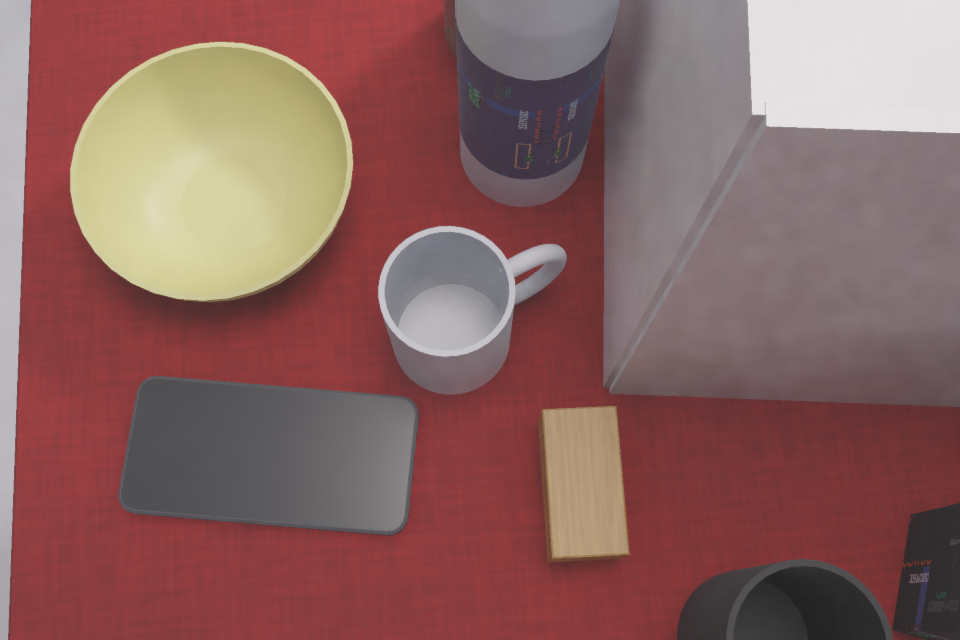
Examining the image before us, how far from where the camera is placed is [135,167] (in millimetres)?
598

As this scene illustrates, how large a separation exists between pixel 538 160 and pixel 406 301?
11.0 cm

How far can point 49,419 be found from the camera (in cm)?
57.5

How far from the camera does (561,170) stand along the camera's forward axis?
22.70 inches

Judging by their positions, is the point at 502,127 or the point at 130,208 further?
the point at 130,208

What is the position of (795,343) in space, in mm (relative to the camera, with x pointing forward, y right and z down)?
(464, 144, 11)

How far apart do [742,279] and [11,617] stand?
0.424 metres

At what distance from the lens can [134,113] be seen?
0.590 m

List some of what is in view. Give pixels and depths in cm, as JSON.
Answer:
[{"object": "mug", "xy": [457, 304], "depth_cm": 59.0}, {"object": "block", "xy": [582, 484], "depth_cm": 52.8}]

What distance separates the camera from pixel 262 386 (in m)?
0.572

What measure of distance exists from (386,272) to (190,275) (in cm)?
14.2

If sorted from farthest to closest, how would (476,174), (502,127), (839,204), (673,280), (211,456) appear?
1. (476,174)
2. (211,456)
3. (502,127)
4. (673,280)
5. (839,204)

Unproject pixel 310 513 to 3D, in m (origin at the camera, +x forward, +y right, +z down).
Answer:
(0.552, -0.092, 0.105)

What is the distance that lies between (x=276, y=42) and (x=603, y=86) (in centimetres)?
20.8

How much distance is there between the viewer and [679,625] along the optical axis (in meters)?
0.540

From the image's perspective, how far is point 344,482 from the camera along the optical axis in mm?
557

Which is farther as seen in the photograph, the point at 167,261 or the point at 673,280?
the point at 167,261

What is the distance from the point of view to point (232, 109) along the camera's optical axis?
61.2 cm
